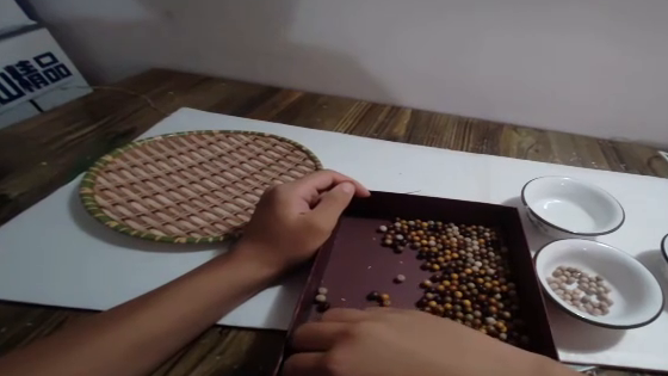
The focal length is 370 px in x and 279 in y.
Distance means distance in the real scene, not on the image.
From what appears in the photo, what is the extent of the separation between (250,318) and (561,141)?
21.79 inches

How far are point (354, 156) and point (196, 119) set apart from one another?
22.3 cm

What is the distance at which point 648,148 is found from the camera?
21.10 inches

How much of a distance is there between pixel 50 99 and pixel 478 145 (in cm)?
67.4

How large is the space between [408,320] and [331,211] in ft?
0.44

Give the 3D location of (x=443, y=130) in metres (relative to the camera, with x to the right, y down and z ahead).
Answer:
(0.172, -0.123, 0.581)

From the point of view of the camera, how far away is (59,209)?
42.1cm

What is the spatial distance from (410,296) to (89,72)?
75.4 centimetres

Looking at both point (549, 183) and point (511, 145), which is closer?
point (549, 183)

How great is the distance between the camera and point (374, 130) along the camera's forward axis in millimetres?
577

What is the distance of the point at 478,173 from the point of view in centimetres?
47.1

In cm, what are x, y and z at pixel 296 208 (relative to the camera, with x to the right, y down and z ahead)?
(-2.7, 2.1, 30.7)

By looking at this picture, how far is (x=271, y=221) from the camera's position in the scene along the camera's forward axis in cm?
30.9

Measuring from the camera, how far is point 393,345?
186 millimetres

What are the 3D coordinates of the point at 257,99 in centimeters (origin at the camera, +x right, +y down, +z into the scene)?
(-11.3, -18.4, 65.2)

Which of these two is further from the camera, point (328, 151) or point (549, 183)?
point (328, 151)

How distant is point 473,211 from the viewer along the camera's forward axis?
0.39 metres

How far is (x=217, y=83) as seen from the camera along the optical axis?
699 mm

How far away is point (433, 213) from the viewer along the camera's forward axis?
1.285 ft

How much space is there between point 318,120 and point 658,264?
0.51 m
